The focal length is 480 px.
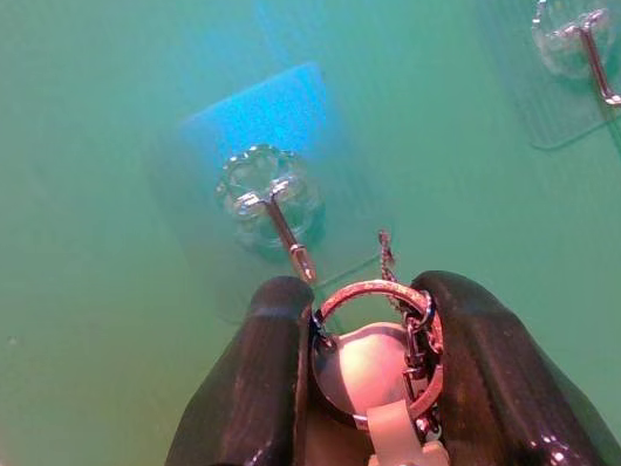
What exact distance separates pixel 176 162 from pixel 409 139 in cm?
7.1

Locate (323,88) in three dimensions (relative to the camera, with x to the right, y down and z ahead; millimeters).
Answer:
(4, -43, 144)

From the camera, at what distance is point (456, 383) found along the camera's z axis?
2.89 inches

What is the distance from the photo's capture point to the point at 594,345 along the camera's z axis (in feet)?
0.527

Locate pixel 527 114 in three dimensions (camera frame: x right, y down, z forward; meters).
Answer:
(0.069, -0.038, 0.151)

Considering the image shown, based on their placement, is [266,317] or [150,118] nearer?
[266,317]

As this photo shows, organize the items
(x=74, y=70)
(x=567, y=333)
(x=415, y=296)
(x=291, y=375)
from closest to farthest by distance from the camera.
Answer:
(x=291, y=375) → (x=415, y=296) → (x=74, y=70) → (x=567, y=333)

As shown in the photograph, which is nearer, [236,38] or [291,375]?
[291,375]

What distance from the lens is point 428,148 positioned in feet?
0.488

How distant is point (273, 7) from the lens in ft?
0.463

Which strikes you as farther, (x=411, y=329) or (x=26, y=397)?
(x=26, y=397)

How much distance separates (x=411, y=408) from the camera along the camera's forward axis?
3.28 inches

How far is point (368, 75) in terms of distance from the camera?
0.145 meters

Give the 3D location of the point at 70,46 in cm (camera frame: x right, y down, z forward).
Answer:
(-6.7, -5.2, 13.7)

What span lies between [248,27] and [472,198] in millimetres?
85

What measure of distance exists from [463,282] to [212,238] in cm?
8.3

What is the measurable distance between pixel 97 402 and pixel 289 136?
101 millimetres

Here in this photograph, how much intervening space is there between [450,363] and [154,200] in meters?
0.100

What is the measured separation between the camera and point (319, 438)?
88mm

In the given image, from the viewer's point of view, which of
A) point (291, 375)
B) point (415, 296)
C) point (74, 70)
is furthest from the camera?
point (74, 70)

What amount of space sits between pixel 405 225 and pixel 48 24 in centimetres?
11.7

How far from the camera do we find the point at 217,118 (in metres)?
0.142

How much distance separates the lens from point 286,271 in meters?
0.148
